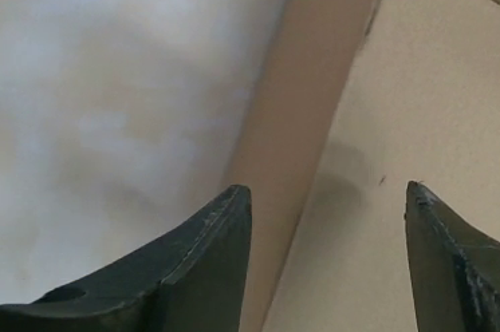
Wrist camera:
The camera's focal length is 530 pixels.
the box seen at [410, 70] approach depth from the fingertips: 37 millimetres
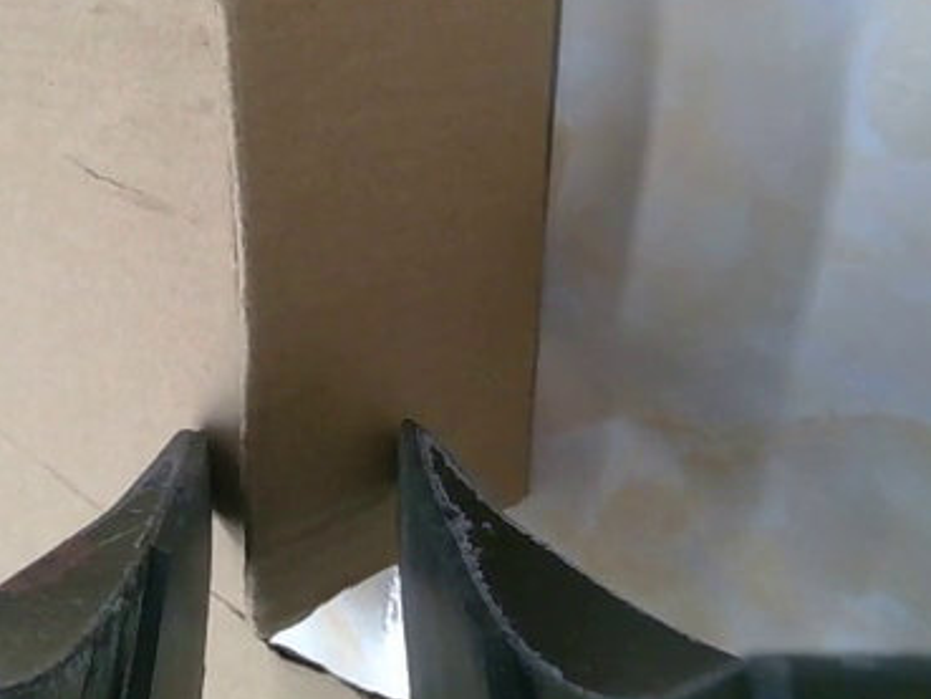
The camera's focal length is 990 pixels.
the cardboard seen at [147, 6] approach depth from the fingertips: 25 millimetres
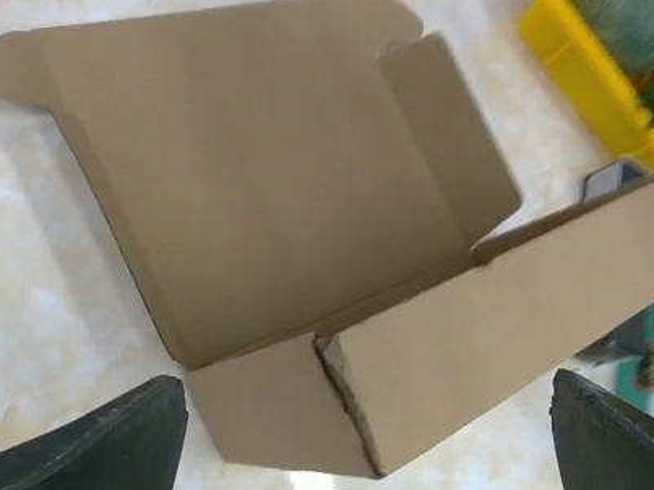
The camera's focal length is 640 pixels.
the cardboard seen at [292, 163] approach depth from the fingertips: 300 millimetres
